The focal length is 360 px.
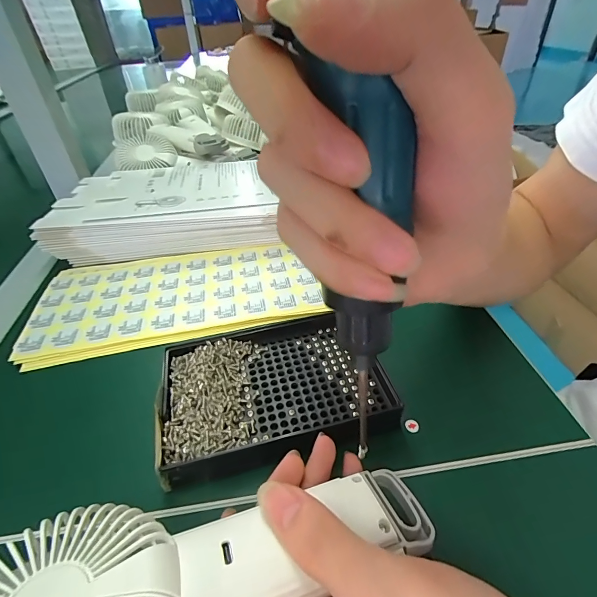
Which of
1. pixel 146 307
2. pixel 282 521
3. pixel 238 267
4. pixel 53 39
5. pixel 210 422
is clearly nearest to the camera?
pixel 282 521

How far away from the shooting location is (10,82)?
394 millimetres

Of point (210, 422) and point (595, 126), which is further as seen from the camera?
point (595, 126)

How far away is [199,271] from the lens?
35.5 centimetres

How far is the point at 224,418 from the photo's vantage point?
0.690 ft

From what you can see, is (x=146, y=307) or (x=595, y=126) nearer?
(x=595, y=126)

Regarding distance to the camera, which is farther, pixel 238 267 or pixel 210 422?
pixel 238 267

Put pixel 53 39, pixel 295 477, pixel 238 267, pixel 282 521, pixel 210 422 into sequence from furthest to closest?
pixel 53 39, pixel 238 267, pixel 210 422, pixel 295 477, pixel 282 521

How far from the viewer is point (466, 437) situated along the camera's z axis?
0.21 metres

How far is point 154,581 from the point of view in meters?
0.12

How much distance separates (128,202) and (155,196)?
2.9 centimetres

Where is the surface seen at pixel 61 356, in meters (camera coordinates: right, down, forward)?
(-0.183, 0.044, 0.277)

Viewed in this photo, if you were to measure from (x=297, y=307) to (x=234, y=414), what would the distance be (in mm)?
116

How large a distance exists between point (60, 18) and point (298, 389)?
215.2 cm

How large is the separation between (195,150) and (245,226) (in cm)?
19.7

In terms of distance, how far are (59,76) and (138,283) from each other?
6.623 ft

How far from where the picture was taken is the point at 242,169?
45.6cm

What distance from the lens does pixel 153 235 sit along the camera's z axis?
370mm

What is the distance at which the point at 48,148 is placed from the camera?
17.86 inches

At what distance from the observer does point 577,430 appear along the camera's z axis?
0.21 meters

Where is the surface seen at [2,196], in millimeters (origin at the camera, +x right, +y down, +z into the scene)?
(-742, -255, 901)

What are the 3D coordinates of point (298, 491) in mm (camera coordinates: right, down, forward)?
(0, 78, 145)

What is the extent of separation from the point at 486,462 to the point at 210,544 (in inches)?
6.10
